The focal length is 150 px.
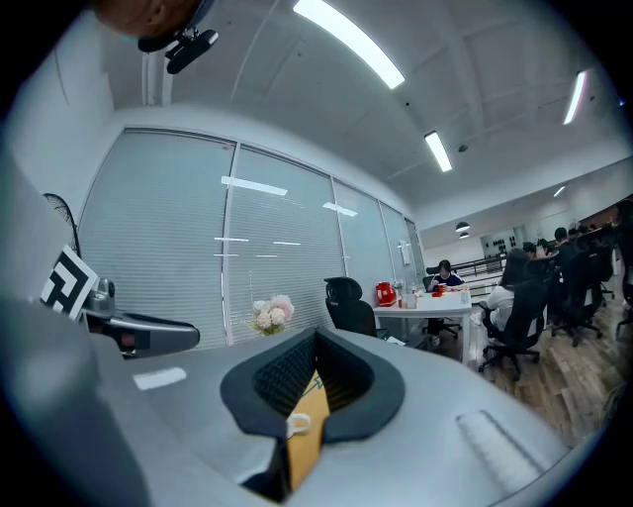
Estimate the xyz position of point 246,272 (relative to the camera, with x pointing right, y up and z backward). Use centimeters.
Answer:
(-46.2, -12.8, -95.0)

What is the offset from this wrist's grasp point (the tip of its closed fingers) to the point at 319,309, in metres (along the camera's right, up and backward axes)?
(0.044, -0.421, -1.120)

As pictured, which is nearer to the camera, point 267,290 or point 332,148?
point 267,290

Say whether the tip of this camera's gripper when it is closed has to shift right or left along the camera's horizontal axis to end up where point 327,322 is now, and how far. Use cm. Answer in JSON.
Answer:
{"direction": "right", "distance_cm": 11.5}

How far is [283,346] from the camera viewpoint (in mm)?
77

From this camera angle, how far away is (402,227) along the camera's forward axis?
2803mm

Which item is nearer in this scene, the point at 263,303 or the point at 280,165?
the point at 263,303

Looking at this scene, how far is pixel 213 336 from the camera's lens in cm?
73.8

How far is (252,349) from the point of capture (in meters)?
0.07

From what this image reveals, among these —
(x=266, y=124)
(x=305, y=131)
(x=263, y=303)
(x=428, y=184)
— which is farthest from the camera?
(x=428, y=184)

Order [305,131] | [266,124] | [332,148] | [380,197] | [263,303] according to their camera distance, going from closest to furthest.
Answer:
1. [263,303]
2. [266,124]
3. [305,131]
4. [332,148]
5. [380,197]

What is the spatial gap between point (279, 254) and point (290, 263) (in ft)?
0.36

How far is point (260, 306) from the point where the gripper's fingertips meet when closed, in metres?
0.35

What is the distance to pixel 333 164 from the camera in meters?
1.86

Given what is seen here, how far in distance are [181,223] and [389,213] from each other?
2904 millimetres

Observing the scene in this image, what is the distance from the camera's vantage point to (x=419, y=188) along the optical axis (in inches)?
133.36

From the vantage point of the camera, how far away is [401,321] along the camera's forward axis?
6.694 feet

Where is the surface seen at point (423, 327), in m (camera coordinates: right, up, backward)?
(2.003, -1.362, -2.253)

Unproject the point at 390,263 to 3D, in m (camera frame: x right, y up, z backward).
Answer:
(1.123, -0.154, -2.115)

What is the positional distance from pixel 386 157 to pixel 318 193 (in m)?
2.43

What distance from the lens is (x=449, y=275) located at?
172.8cm

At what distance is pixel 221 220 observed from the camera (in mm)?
919

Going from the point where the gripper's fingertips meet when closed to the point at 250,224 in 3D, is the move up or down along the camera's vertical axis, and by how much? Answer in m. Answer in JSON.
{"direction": "up", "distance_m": 0.268}

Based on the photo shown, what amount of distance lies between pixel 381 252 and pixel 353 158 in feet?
5.36

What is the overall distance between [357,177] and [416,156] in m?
2.01

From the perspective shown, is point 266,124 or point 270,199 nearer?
point 270,199

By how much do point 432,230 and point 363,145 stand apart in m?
2.89
